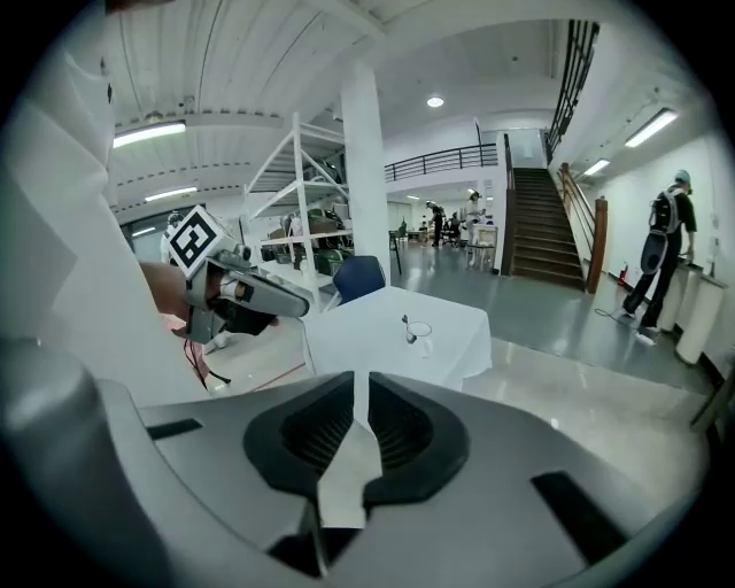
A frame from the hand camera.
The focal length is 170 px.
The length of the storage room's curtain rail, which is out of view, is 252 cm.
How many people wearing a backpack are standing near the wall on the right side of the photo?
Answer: There is one person wearing a backpack there.
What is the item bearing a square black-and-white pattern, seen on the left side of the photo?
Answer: It is a square marker attached to a hand-held gripper device.
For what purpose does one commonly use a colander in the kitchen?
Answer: A colander is commonly used to drain water from foods such as pasta or washed vegetables.
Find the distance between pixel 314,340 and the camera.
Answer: ~0.74 m
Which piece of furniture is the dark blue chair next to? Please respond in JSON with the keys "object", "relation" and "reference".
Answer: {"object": "dark blue chair", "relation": "next to", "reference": "white table"}
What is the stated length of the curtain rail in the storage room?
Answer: 252 cm
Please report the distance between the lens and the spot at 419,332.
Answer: ~0.52 m
